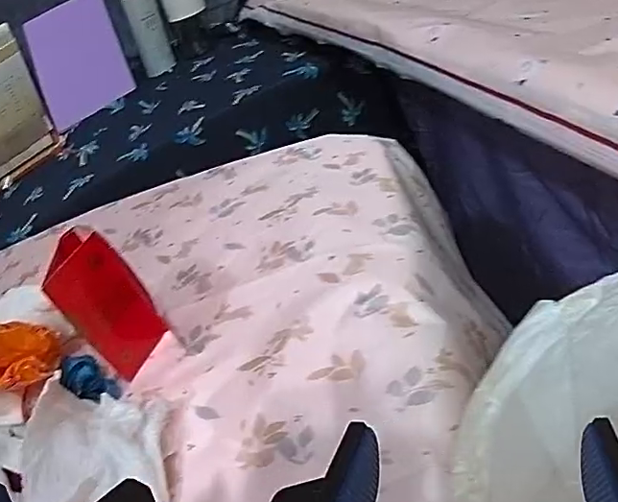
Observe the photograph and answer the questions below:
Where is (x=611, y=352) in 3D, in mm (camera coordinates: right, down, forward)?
(175, 60, 309)

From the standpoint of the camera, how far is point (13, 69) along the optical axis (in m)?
0.95

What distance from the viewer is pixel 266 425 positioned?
31.5 centimetres

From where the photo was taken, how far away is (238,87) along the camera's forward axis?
0.86m

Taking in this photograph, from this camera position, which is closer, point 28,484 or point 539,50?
point 28,484

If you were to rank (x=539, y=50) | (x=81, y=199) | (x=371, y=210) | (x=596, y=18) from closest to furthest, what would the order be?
(x=371, y=210)
(x=539, y=50)
(x=596, y=18)
(x=81, y=199)

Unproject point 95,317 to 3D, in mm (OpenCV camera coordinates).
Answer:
(-142, 40, 367)

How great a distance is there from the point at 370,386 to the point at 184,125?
1.945 ft

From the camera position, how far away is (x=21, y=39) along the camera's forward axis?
0.97 metres

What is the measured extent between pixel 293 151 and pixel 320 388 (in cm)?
29.6

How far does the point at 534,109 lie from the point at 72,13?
0.90 metres

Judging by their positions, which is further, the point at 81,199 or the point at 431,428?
the point at 81,199

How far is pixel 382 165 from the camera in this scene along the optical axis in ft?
1.65

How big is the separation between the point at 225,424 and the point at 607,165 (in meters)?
0.31

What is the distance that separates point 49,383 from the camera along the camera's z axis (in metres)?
0.33

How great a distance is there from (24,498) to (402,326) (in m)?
0.24

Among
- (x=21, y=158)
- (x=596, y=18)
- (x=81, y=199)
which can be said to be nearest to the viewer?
(x=596, y=18)

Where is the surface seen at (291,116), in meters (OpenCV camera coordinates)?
(-0.031, -0.194, 0.851)

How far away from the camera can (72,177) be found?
79.8 cm

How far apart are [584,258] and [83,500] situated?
65.9cm

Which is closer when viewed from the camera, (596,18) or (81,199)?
(596,18)

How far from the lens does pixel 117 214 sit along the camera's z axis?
575 millimetres

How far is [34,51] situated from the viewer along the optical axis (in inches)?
38.15
